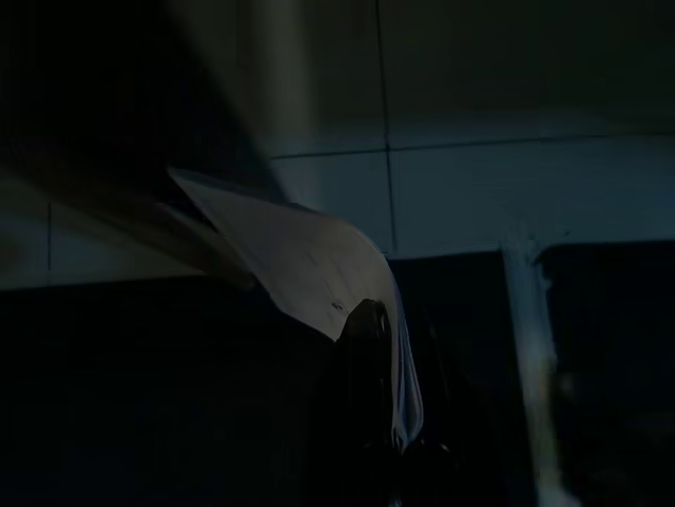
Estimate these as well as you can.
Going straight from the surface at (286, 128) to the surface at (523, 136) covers 43cm.
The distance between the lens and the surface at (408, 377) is 8cm.
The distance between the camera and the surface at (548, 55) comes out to 80cm.
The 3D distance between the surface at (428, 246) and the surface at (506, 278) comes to 14cm.
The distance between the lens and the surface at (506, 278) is 70cm.
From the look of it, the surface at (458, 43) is 80cm from the camera.
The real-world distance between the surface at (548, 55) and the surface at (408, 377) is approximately 91cm.
